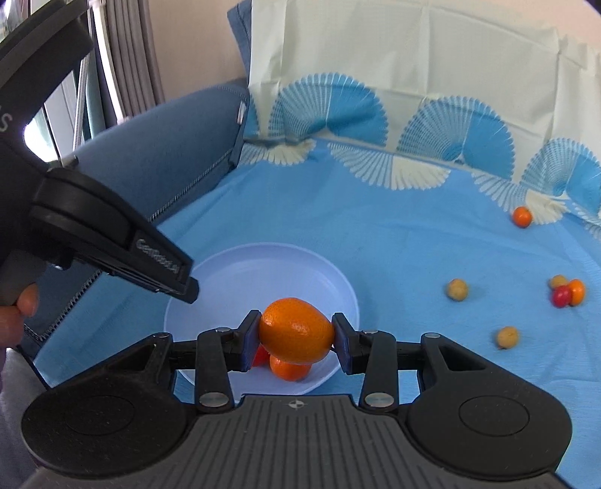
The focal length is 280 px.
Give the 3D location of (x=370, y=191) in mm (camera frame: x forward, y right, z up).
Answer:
(461, 123, 103)

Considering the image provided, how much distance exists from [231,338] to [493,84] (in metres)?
0.631

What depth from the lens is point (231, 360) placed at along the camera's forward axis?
91 mm

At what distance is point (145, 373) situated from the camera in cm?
6.5

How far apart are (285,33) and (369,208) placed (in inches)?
16.70

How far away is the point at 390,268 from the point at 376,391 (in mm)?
292

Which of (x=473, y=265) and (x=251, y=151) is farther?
(x=251, y=151)

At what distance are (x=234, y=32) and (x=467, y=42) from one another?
53.8 cm

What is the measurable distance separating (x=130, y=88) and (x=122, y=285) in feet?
2.540

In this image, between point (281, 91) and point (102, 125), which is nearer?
point (281, 91)

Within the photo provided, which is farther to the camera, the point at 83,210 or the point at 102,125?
the point at 102,125

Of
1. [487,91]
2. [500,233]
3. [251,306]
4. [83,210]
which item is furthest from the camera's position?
[487,91]

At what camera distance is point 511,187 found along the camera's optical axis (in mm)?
436

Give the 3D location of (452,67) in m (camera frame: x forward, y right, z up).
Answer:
(0.407, 0.306, 0.365)

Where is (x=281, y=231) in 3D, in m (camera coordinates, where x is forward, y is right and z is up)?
(0.394, -0.022, 0.030)

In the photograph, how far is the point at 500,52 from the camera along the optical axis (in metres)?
0.345

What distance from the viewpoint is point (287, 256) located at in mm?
335

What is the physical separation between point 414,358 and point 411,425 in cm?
4.5

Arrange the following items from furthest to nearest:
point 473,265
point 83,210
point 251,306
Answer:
point 473,265 > point 251,306 > point 83,210

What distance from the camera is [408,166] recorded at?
505 mm

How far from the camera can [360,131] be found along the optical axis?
1.774ft

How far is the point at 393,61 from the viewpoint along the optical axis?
44.0 centimetres

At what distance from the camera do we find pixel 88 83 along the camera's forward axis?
51.4cm
